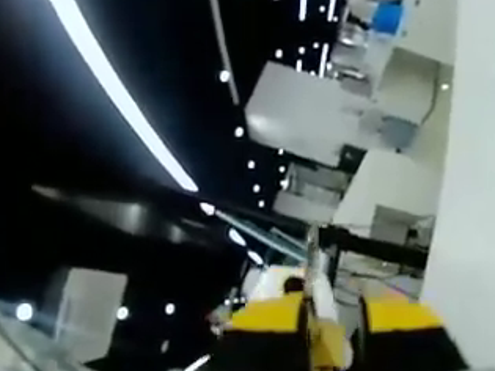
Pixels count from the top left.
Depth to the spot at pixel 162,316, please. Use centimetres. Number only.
441.8

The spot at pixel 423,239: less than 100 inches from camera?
Yes

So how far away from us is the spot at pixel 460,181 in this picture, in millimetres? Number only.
472

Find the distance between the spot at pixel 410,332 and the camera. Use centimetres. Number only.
7.6

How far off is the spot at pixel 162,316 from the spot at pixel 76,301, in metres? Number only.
2.324

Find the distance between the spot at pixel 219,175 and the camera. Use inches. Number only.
209.1

